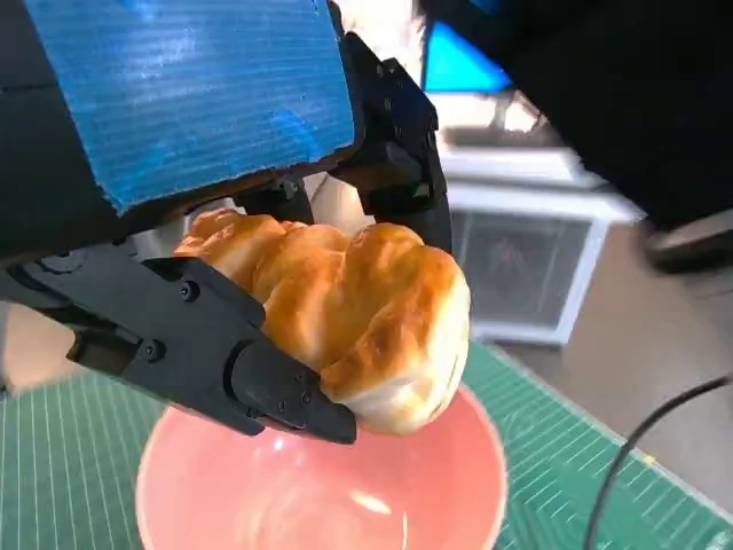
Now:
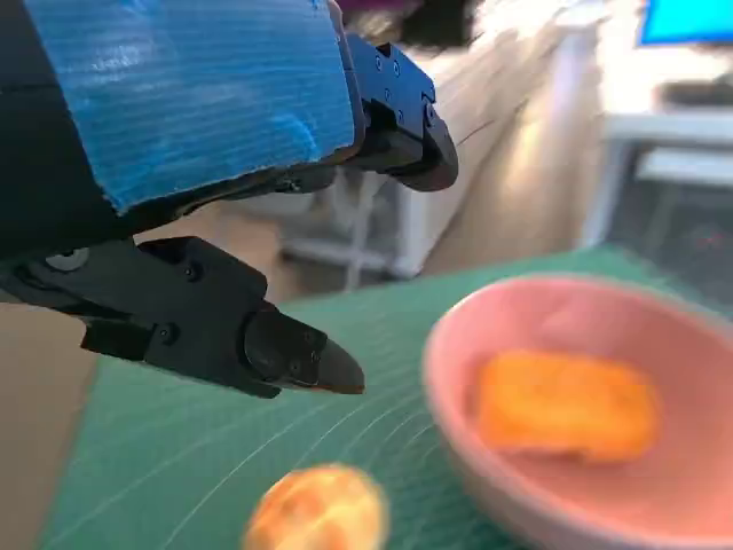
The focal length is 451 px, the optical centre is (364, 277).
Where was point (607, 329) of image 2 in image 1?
hidden
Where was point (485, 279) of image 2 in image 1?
hidden
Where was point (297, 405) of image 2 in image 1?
[39, 510]
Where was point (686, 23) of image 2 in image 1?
[457, 78]
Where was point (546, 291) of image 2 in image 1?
hidden
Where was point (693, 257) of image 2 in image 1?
[494, 273]
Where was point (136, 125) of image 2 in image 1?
on the gripper
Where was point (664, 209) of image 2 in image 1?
[466, 234]
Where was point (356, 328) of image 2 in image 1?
[132, 399]
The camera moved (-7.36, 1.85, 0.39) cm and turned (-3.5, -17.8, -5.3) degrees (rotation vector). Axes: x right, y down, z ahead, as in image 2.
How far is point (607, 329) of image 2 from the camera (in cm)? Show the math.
Same point in image 1: hidden, so can't triangulate
Estimated depth ≈ 33.6 cm
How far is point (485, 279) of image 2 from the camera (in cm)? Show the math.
Same point in image 1: hidden, so can't triangulate
Estimated depth ≈ 50.4 cm
